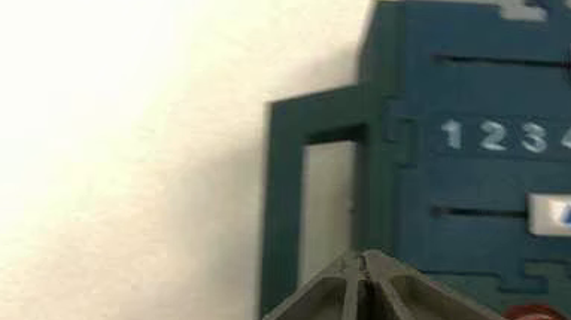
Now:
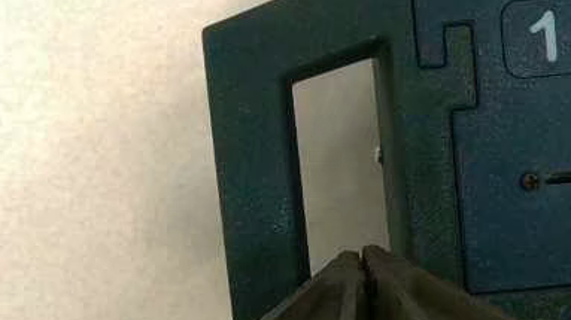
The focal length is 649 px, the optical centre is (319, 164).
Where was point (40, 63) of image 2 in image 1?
[142, 117]
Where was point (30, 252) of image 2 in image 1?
[108, 239]
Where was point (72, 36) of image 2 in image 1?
[166, 103]
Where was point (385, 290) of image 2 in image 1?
on the gripper
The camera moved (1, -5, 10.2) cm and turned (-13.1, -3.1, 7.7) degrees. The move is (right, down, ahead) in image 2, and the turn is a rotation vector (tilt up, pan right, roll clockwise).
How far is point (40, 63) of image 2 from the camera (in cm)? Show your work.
In image 1: (142, 117)
Lens distortion: small
With the camera's turn undone = (142, 117) rotated by (13.1, 3.1, -7.7) degrees = (158, -12)
Parallax in x = 158 - 40 = 118 px
Pixels from centre = 158 - 319 = -161 px
Depth = (focal length * move right - pixels from centre * move ahead) / parallax = (649 * 1 - (-161) * 10.2) / 118 = (649 - (-1642.2)) / 118 = 2291.2 / 118 = 19.4 cm
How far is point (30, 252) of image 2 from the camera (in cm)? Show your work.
In image 1: (108, 239)
Lens distortion: small
With the camera's turn undone = (108, 239) rotated by (13.1, 3.1, -7.7) degrees = (149, 115)
Parallax in y = 115 - 252 = -137 px
Pixels from centre = 115 - 164 = -49 px
Depth = (focal length * move down - pixels from centre * move ahead) / parallax = (649 * (-5) - (-49) * 10.2) / (-137) = (-3245 - (-499.8)) / (-137) = -2745.2 / (-137) = 20.0 cm
